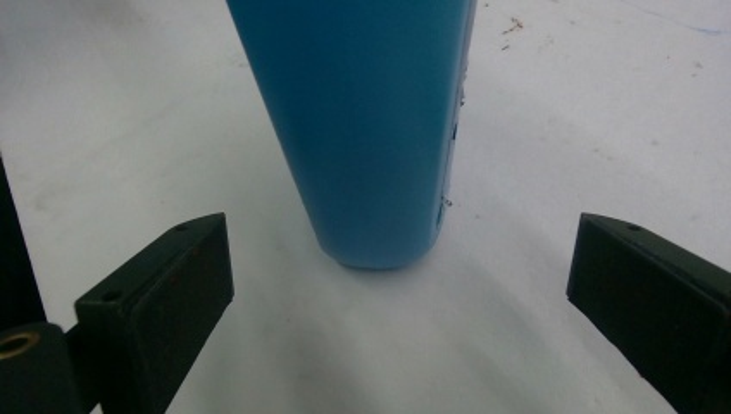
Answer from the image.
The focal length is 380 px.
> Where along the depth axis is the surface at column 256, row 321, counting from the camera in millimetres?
Around 123 mm.
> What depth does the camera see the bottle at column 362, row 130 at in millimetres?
Estimated at 70 mm.
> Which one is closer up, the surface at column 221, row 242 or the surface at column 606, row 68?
The surface at column 221, row 242 is nearer.
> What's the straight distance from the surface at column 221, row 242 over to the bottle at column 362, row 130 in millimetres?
That's roughly 43 mm.
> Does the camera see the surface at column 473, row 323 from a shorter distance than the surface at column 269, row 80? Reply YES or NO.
NO
